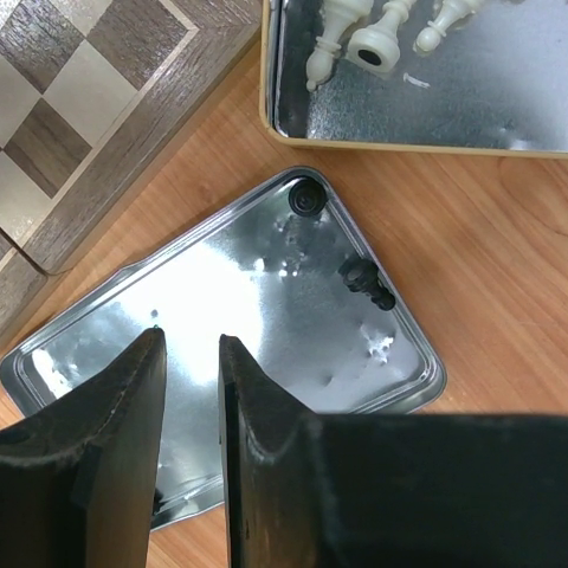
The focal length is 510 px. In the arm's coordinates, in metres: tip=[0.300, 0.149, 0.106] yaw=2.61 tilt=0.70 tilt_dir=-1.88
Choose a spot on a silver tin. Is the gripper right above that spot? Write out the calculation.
Silver tin: pixel (241, 281)
Going straight down, the gripper lands at: (234, 282)
Error right in the image ≈ 0.003 m
Error up in the image ≈ 0.001 m
Image right, in the arm's axes = (cos(yaw), sin(yaw)) = (cos(2.61), sin(2.61)) = (-0.862, 0.507)
Image up, in the arm's axes = (-sin(yaw), cos(yaw)) = (-0.507, -0.862)
Move = error right × image right + error up × image up = 0.003 × (-0.862, 0.507) + 0.001 × (-0.507, -0.862) = (-0.003, 0.001) m
Target = tip + move = (0.300, 0.149) + (-0.003, 0.001) = (0.297, 0.150) m
Distance to move = √((-0.003)² + 0.001²) = 0.003 m
Lined up (within 0.02 m)? 0.003 < 0.02, so yes
